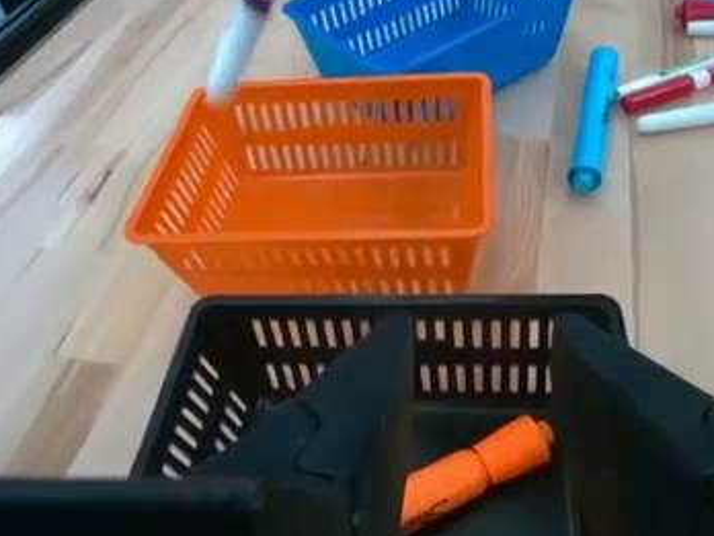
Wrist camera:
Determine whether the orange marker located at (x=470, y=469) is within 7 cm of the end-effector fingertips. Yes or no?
No
